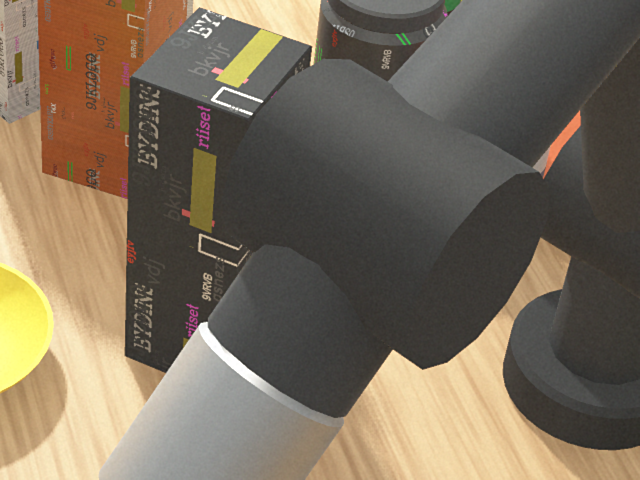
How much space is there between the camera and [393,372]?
0.937 m

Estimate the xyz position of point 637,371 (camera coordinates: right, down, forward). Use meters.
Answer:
(0.179, 0.074, 0.897)

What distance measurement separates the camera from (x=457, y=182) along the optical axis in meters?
0.527

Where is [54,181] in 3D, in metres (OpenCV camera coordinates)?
(-0.173, -0.038, 1.035)

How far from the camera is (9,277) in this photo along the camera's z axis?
0.934m

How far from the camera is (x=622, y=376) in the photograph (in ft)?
2.932

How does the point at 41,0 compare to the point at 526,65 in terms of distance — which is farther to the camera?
the point at 41,0

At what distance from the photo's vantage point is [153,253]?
86.1 centimetres

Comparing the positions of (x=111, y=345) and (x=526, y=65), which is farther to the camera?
(x=111, y=345)

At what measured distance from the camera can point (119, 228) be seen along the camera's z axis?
1008mm

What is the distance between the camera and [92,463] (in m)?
0.865

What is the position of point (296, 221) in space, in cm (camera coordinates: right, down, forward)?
(-0.8, -0.6, 54.8)

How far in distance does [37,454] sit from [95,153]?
226 mm

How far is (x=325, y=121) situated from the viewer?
549 mm

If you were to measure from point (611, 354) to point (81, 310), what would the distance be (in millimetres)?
313

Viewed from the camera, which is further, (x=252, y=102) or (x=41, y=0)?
(x=41, y=0)

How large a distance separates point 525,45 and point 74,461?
15.85 inches

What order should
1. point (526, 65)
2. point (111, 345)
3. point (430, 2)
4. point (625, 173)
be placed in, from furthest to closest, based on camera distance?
point (430, 2), point (111, 345), point (625, 173), point (526, 65)

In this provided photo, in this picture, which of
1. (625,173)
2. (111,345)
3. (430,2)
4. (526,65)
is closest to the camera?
(526,65)

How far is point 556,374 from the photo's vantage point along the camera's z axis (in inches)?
35.41

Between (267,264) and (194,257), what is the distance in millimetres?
294

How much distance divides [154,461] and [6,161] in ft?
1.717

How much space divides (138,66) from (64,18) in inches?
2.06
